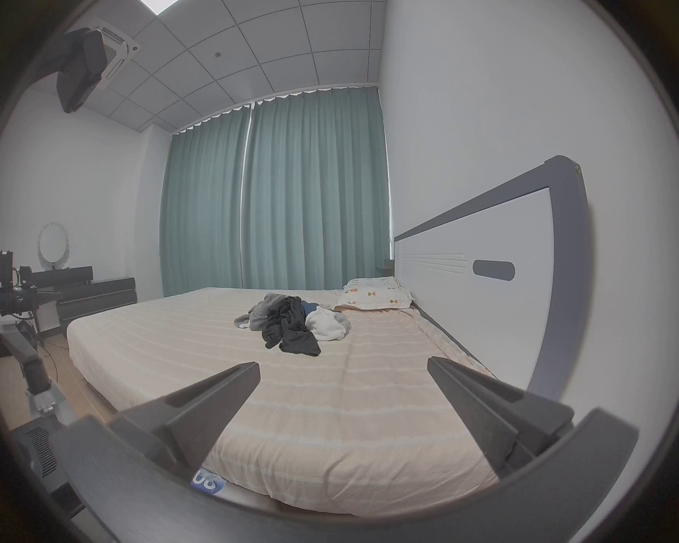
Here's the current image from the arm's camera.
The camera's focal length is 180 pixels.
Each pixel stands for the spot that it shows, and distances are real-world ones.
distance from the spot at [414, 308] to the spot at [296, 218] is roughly one hundred fifty-four centimetres
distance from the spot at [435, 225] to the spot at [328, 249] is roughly one hundred thirty-six centimetres
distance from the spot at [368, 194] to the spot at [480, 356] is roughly one hundred eighty-two centimetres
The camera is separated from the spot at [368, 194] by one hundred eighty-six centimetres.
